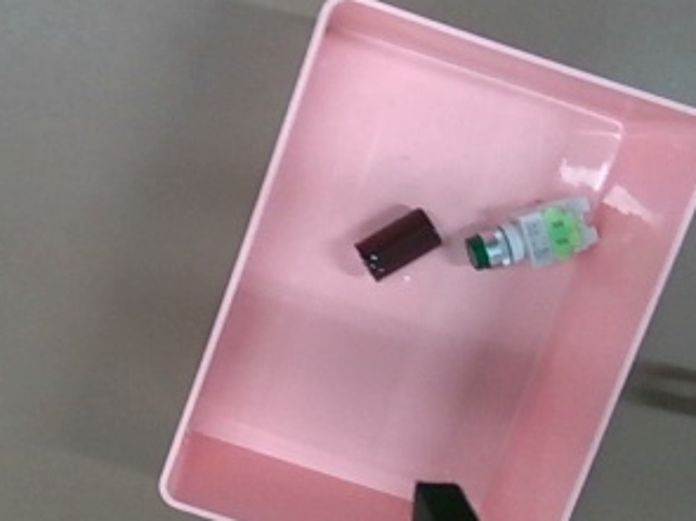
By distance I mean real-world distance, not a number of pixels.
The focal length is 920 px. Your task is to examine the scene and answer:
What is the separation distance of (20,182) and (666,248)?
411 millimetres

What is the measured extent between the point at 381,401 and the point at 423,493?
1.701 feet

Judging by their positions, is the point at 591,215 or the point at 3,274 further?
the point at 591,215

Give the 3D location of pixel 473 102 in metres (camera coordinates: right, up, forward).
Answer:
(0.083, 0.108, 0.634)

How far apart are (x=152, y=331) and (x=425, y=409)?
0.200 meters

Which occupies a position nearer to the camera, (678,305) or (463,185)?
(463,185)

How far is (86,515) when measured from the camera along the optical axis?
0.651 meters

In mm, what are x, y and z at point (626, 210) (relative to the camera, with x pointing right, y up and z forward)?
(177, 34, 626)

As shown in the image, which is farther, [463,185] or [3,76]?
[463,185]

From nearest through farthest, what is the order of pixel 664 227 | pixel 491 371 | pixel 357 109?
pixel 664 227 → pixel 357 109 → pixel 491 371

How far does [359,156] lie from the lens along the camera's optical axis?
0.628 m

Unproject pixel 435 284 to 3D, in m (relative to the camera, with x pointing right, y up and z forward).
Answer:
(0.058, -0.015, 0.654)

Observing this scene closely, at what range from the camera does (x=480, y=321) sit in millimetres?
664

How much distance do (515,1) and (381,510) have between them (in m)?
0.358

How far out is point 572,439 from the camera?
609 mm

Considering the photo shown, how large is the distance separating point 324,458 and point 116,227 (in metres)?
0.220

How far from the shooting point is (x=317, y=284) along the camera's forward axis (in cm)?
64.1

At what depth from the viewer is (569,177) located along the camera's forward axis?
65.4 cm

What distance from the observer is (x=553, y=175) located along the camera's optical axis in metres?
0.652

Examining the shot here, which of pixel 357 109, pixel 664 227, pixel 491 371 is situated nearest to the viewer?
pixel 664 227

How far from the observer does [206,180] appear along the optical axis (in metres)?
0.617

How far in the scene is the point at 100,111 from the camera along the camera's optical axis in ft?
1.960

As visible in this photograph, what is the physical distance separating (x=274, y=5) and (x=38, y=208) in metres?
0.212
